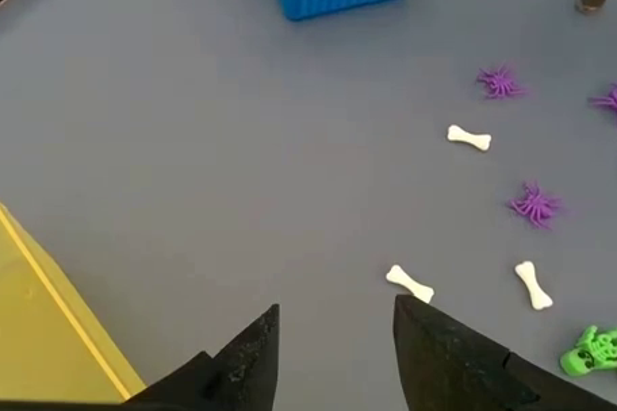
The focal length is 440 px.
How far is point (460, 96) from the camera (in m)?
0.273
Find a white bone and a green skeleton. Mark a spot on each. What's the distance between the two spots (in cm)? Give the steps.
White bone: at (397, 276), depth ≈ 22.7 cm
Green skeleton: at (596, 354), depth ≈ 20.7 cm
Offset across the image ≈ 9.8 cm
Depth offset = 22.7 - 20.7 = 2.0 cm
Total distance = √(offset across the image² + depth offset²) = √(9.8² + 2.0²) = 10.0 cm
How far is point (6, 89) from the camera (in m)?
0.270
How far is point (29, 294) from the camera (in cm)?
22.2
